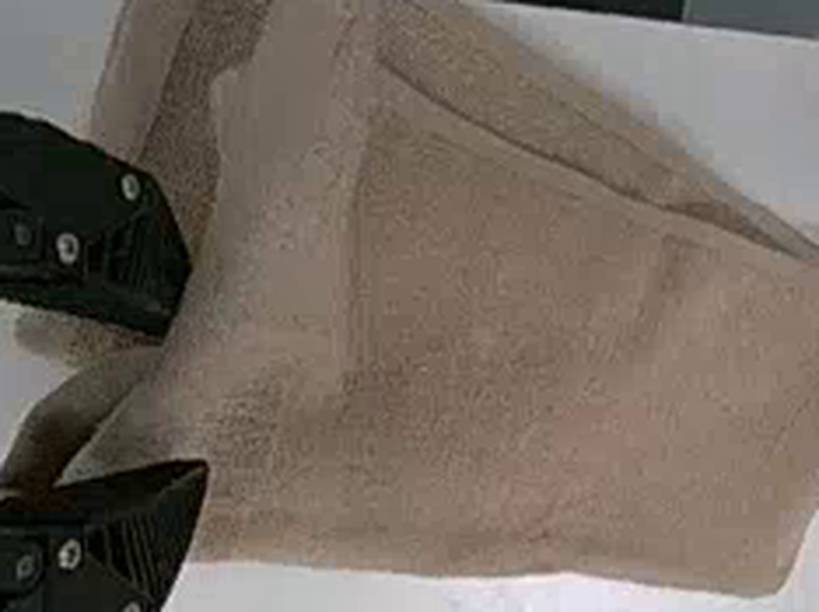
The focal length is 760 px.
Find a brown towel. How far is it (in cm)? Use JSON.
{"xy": [519, 365], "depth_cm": 30.2}
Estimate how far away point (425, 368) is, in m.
0.29
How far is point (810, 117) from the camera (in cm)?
33.7
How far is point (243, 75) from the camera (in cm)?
23.3
